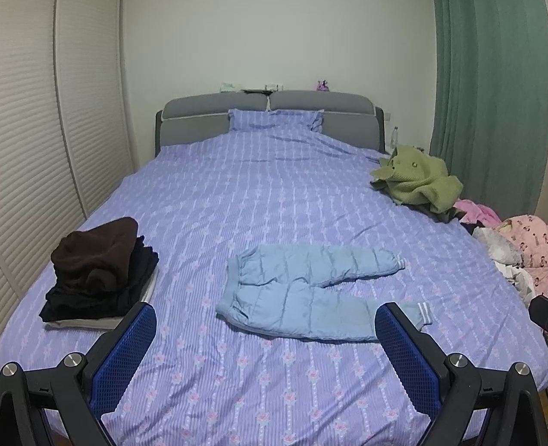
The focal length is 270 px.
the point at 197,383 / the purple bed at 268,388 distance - 15cm
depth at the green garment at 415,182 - 105cm
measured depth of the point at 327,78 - 204cm
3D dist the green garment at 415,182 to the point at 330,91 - 143cm
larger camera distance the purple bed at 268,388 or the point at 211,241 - the point at 211,241
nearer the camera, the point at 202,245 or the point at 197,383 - the point at 197,383
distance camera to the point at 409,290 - 66cm
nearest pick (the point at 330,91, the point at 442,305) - the point at 442,305
